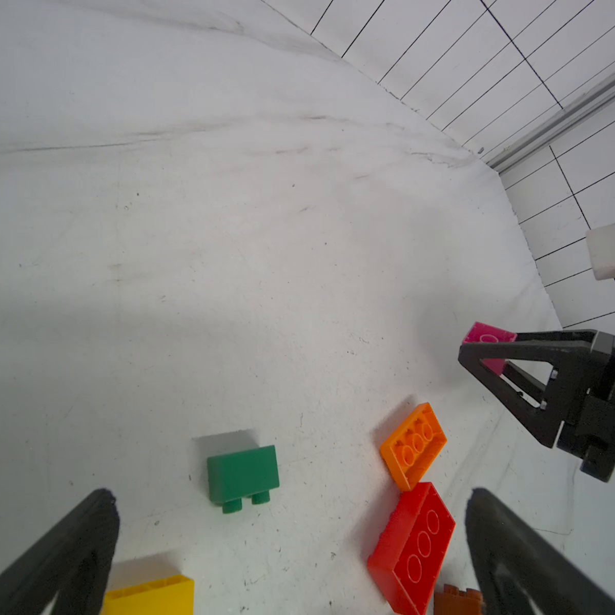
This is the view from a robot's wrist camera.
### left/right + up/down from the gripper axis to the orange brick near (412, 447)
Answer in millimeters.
right by 89 millimeters, down by 108 millimeters

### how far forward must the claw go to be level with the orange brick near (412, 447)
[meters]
0.118 meters

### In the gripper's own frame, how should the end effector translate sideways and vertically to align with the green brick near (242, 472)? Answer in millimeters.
left by 22 millimeters, down by 52 millimeters

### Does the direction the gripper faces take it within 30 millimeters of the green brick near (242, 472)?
no

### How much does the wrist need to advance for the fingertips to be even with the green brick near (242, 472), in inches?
2.0 inches

